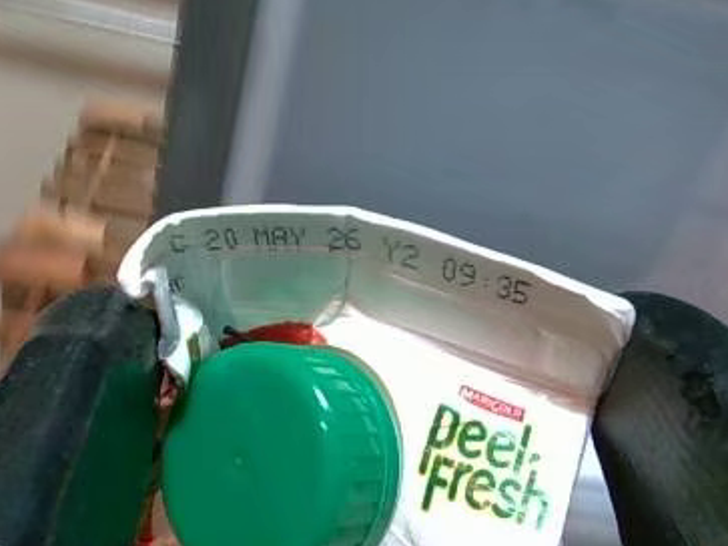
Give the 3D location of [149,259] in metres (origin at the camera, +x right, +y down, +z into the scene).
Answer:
(-0.026, -0.002, 0.095)

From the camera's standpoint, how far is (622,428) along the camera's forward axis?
0.297 ft

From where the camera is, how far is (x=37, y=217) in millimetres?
464

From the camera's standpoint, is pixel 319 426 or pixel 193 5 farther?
pixel 193 5

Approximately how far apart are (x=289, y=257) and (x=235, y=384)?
0.02 m

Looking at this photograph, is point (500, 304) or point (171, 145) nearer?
point (500, 304)

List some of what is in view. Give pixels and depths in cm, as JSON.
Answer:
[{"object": "juice carton", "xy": [376, 468], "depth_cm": 8.6}, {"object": "green screw cap", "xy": [277, 464], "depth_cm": 8.3}]

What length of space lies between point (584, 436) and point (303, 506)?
0.112 ft

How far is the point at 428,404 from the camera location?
3.83 inches

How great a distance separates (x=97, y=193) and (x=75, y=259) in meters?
0.10

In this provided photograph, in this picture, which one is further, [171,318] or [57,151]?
[57,151]

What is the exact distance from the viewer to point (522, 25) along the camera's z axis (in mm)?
445

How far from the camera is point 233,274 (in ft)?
0.33

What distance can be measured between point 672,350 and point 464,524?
3.0cm

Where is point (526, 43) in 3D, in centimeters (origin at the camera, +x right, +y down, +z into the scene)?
(8.9, -12.8, 45.1)

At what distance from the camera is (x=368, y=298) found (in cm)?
10.3

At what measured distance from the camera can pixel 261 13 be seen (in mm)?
229

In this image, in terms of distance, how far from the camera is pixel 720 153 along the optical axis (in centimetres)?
49.3
